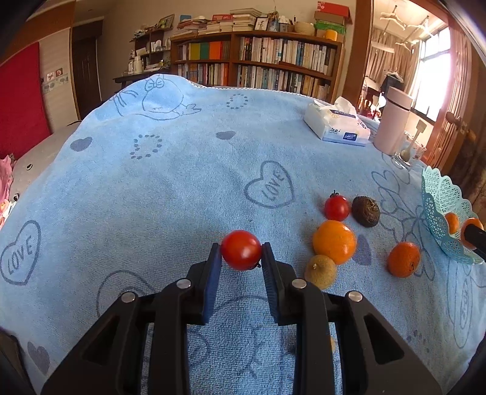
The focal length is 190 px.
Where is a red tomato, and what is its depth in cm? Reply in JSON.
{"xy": [240, 250], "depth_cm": 11.1}
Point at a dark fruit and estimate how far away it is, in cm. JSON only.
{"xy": [366, 211], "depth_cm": 17.6}
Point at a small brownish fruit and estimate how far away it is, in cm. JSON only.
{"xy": [320, 271], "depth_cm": 12.3}
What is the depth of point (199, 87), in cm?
42.0
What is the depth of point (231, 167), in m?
0.228
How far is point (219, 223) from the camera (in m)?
0.171
